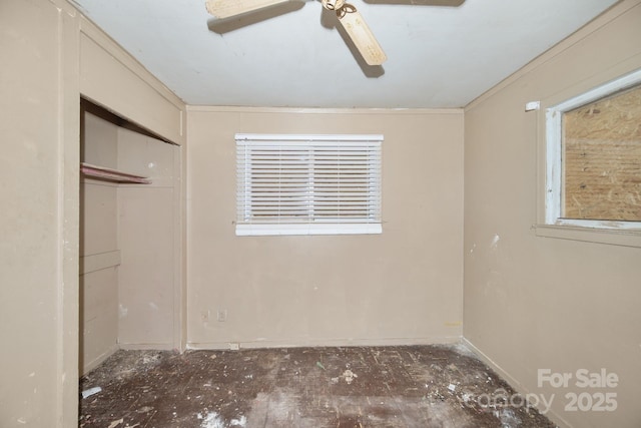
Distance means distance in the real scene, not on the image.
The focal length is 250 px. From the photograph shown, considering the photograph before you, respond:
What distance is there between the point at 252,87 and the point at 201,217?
1.29 m

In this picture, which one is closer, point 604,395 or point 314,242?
point 604,395

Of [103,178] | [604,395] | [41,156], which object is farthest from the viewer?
[103,178]

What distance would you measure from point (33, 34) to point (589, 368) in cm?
323

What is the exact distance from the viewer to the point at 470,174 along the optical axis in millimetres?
2414

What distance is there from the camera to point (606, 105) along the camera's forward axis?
1385mm

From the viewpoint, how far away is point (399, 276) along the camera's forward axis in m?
2.50

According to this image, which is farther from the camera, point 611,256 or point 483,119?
point 483,119

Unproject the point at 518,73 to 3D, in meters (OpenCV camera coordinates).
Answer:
(1.46, -1.03, 1.83)

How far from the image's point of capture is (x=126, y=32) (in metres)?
1.44

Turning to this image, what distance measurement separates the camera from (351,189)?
8.19 feet

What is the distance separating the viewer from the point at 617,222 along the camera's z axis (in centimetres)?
132

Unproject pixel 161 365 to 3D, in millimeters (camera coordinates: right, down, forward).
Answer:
(-1383, 1317, 2166)

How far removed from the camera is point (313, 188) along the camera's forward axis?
8.10 feet

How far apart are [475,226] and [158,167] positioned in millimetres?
3036

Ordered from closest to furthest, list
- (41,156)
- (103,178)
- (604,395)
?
(41,156) → (604,395) → (103,178)

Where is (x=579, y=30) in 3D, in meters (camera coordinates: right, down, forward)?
(1.48, -1.05, 1.42)

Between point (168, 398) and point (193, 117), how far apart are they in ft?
7.72

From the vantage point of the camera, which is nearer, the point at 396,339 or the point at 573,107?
the point at 573,107

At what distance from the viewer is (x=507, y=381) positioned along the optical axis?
6.33 ft

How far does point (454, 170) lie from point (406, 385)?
1.98 m

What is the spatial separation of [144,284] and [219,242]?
2.61ft

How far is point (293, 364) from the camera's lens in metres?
2.19
